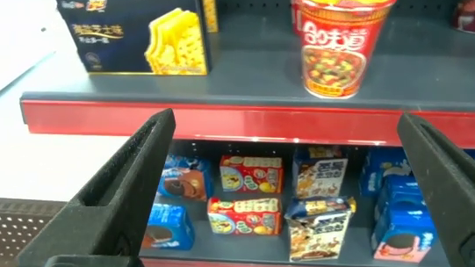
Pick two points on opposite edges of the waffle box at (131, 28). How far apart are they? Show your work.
Physical size ~ 14.9 cm
Endpoints: (68, 28), (205, 28)
Apparent size = 205 - 68 = 137 px
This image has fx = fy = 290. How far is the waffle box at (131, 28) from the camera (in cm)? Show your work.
Depth = focal length * physical size / apparent size = 290 * 14.9 / 137 = 31.5 cm
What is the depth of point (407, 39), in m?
0.421
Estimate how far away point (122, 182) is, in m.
0.086
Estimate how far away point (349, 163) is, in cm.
70.9
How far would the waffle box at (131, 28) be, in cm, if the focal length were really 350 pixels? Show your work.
Depth = focal length * physical size / apparent size = 350 * 14.9 / 137 = 38.1 cm
